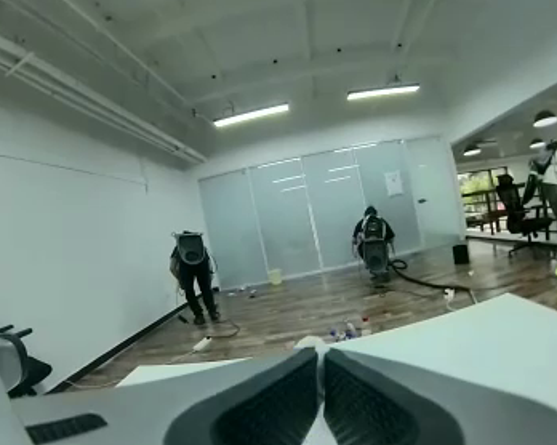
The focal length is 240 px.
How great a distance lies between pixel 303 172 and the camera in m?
4.466

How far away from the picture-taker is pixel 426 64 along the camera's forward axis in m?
3.304

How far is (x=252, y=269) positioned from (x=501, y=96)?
16.542 feet

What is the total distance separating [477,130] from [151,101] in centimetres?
542.4

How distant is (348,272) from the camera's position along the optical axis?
383.7 centimetres

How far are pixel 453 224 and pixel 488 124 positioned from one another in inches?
79.02

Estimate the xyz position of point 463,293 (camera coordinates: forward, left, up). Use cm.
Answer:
(178.3, -170.4, -66.4)

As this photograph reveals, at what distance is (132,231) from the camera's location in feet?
10.214

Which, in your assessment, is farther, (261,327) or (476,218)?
(476,218)

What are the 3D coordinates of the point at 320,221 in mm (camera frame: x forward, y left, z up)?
(4401, -776, 18)

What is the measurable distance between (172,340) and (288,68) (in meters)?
4.053

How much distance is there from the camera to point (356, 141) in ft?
14.044

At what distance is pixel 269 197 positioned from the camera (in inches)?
180.00

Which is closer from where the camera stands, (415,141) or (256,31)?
(256,31)

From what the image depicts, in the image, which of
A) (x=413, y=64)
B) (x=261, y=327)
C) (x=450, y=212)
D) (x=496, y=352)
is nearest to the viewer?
(x=496, y=352)

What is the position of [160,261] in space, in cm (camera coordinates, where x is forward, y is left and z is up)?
(351.5, 176.8, -56.4)

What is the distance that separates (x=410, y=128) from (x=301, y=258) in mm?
3286

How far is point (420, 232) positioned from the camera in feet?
13.310

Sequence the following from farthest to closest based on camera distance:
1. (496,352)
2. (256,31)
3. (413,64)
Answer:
(413,64) > (256,31) > (496,352)

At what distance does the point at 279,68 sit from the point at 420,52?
7.642 ft

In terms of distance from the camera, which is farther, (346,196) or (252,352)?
(346,196)

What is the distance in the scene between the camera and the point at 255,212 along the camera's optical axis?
461.5cm

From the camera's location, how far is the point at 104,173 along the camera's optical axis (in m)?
2.843
